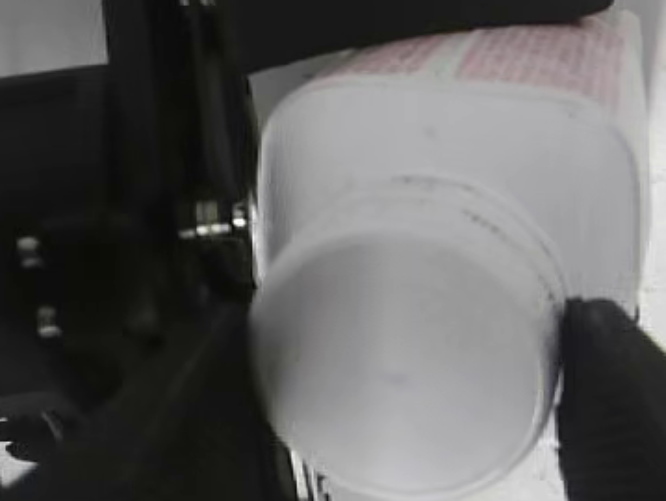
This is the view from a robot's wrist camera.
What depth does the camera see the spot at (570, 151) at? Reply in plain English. It's roughly 117 mm from the lens.
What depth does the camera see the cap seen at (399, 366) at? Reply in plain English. It's roughly 107 mm from the lens.
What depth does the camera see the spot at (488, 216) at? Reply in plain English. It's roughly 109 mm from the lens.
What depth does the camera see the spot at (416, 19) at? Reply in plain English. It's roughly 153 mm from the lens.
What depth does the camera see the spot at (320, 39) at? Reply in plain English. It's roughly 153 mm from the lens.
